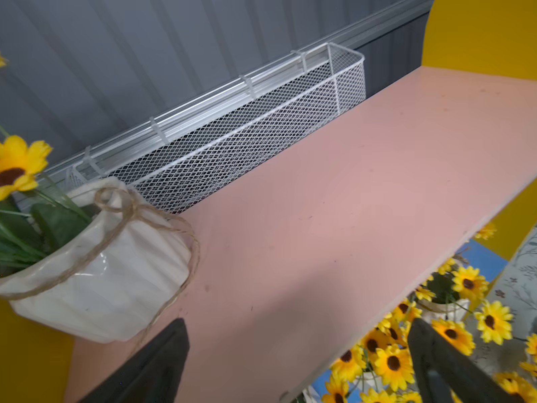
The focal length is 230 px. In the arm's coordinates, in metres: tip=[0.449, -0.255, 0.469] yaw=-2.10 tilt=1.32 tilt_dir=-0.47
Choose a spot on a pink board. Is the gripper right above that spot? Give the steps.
Pink board: at (324, 234)
Where the gripper would land: (317, 364)
Offset right in the image ~ 0.013 m
Offset up in the image ~ 0.081 m
Image right, in the arm's axes = (cos(yaw), sin(yaw)) = (cos(-2.10), sin(-2.10)) = (-0.505, -0.863)
Image up, in the arm's axes = (-sin(yaw), cos(yaw)) = (0.863, -0.505)
Move = offset right * image right + offset up * image up = 0.013 * (-0.505, -0.863) + 0.081 * (0.863, -0.505) = (0.063, -0.052) m
Target = tip + move = (0.449, -0.255) + (0.063, -0.052) = (0.512, -0.307) m
Distance to move = sqrt(0.063**2 + (-0.052)**2) = 0.082 m
Lined up (within 0.02 m)? 0.082 >= 0.02, so no
